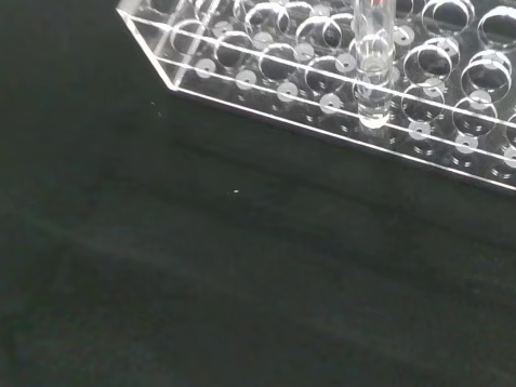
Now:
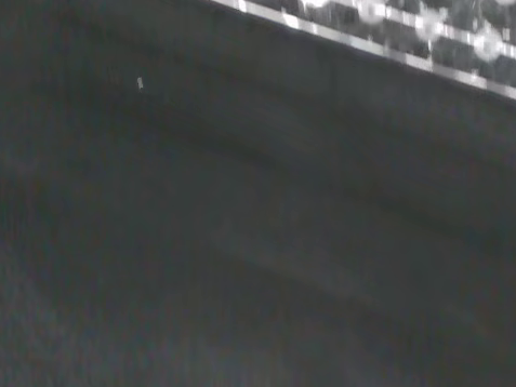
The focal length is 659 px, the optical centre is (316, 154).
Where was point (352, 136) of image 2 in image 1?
[407, 233]
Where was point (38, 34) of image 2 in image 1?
[158, 156]
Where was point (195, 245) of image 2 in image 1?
[284, 324]
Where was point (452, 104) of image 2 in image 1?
[488, 205]
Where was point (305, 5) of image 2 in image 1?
[366, 128]
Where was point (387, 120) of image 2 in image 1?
[435, 219]
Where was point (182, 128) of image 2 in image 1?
[271, 228]
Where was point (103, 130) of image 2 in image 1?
[209, 231]
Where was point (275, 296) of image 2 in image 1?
[349, 366]
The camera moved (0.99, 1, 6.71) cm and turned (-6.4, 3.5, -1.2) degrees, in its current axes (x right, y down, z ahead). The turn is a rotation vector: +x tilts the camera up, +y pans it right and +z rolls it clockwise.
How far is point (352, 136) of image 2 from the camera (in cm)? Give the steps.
Same point in image 1: (407, 233)
Lens distortion: small
Without the rotation = (407, 233) rotated by (6.4, -3.5, 1.2) degrees = (365, 160)
Disparity in y = 160 - 136 = 24 px
Pixels from centre = 160 - 154 = 6 px
Depth = (focal length * move down - pixels from centre * move ahead) / disparity = (659 * 1 - 6 * 6.71) / 24 = (659 - 40.26) / 24 = 618.74 / 24 = 25.8 cm
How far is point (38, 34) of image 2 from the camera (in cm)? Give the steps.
Same point in image 1: (158, 156)
Lens distortion: small
Without the rotation = (158, 156) rotated by (6.4, -3.5, 1.2) degrees = (114, 78)
Disparity in x = 114 - 38 = 76 px
Pixels from centre = 114 - 316 = -202 px
Depth = (focal length * move right - pixels from centre * move ahead) / disparity = (659 * 0.99 - (-202) * 6.71) / 76 = (652.41 - (-1355.42)) / 76 = 2007.83 / 76 = 26.4 cm
